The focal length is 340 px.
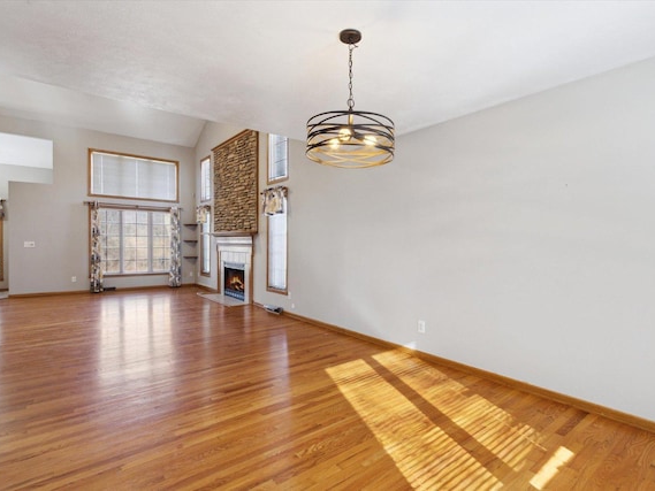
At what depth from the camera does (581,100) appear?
2706mm

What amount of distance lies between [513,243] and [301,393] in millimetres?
2334

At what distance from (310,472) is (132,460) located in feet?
3.45

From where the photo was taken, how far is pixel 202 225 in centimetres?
993

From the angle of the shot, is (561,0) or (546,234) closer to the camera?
(561,0)

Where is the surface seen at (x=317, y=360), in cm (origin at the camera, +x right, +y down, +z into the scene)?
(-11, 127, 381)

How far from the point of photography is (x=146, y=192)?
9437mm

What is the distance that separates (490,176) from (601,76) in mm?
1079

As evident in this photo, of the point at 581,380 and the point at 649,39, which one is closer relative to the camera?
the point at 649,39

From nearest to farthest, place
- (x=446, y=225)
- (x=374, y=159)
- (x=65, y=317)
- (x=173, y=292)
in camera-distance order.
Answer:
(x=446, y=225) < (x=374, y=159) < (x=65, y=317) < (x=173, y=292)

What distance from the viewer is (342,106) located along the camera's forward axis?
3446 mm

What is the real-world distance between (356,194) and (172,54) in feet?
9.17

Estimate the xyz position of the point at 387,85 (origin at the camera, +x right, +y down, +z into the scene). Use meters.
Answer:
(0.51, -1.36, 2.92)

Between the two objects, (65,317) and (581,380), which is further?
(65,317)

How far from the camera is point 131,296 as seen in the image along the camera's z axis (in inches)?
322

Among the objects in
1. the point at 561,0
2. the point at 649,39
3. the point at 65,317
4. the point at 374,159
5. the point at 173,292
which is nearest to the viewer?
the point at 561,0

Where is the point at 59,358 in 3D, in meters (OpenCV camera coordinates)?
(-2.94, 1.24, 3.87)

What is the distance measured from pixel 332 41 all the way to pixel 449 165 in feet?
6.25

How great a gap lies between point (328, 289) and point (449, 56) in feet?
11.7

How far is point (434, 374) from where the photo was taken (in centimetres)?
342

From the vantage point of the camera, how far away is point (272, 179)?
21.6ft

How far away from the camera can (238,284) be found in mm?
7623

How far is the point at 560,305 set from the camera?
2.82m
